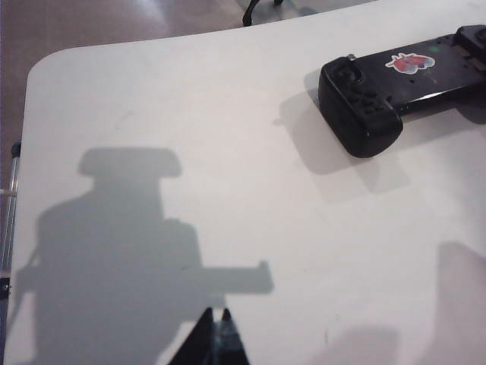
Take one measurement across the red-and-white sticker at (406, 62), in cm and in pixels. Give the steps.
Actual span ≈ 3.8 cm
Edge pixels: (391, 59), (429, 67)
Span in the image = √((429 − 391)² + (67 − 59)²) = 39 px
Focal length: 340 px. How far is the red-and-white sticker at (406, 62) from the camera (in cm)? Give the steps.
Distance = focal length × actual span / span in the image = 340 × 3.8 / 39 = 33.1 cm
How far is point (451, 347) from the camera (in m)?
0.23
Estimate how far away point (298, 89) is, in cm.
38.4
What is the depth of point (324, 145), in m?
0.34
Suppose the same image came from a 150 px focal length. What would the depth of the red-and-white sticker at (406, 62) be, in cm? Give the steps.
Distance = focal length × actual span / span in the image = 150 × 3.8 / 39 = 14.6 cm
